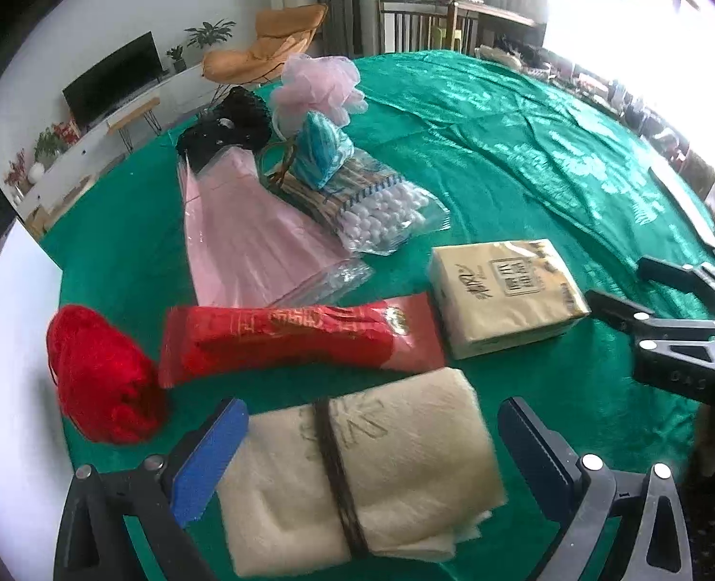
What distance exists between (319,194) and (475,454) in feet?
0.536

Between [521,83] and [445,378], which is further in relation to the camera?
[521,83]

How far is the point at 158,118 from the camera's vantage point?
173.4 cm

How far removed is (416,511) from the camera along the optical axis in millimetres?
75

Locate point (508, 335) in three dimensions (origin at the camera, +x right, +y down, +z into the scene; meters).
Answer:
(0.066, 0.019, 0.116)

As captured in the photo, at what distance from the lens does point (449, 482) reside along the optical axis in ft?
0.263

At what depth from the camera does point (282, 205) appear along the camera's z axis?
0.595ft

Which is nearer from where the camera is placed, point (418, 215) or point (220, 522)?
point (220, 522)

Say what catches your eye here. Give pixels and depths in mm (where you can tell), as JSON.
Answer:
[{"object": "blue pouch", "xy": [319, 146], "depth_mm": 172}, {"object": "pink bag", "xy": [252, 242], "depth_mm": 173}, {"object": "tissue pack", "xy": [506, 295], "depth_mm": 125}, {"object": "cream folded towel", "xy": [367, 468], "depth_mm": 84}, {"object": "red packet", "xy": [295, 339], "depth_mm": 118}, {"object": "red yarn ball", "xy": [99, 373]}]

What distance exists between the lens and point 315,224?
175 millimetres

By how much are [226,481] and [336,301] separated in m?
0.105

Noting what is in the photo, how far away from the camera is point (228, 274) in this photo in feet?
0.538

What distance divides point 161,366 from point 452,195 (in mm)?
213

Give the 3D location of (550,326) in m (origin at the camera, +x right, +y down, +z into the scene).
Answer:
(0.091, 0.015, 0.118)

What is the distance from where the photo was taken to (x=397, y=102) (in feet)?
1.017

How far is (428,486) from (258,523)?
60 mm

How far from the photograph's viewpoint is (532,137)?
26.1 cm
